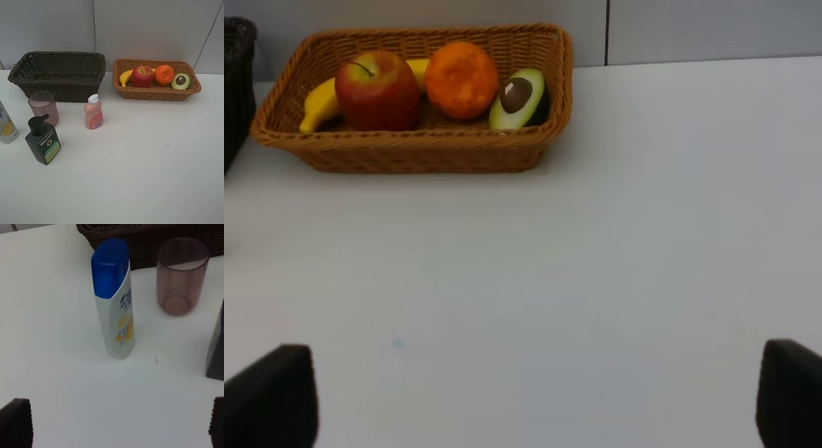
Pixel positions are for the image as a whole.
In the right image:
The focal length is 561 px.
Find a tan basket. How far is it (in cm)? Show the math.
Position in the image: (410, 154)
Edge pixels: (259, 106), (572, 96)
Size in pixels = √((572 - 259)² + (106 - 96)²) = 313 px
Physical size ≈ 29.4 cm
Distance from the camera = focal length × physical size / size in pixels = 561 × 29.4 / 313 = 52.7 cm
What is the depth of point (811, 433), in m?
0.100
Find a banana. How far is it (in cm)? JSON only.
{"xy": [317, 103], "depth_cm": 55.7}
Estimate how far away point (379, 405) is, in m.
0.400
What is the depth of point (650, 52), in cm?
64.5
